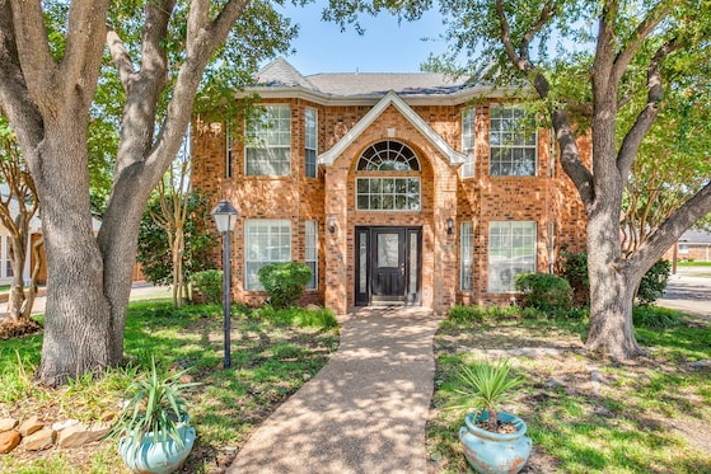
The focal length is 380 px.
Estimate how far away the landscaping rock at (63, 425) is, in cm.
386.5
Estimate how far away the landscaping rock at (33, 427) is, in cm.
382.2
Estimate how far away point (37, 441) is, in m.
3.742
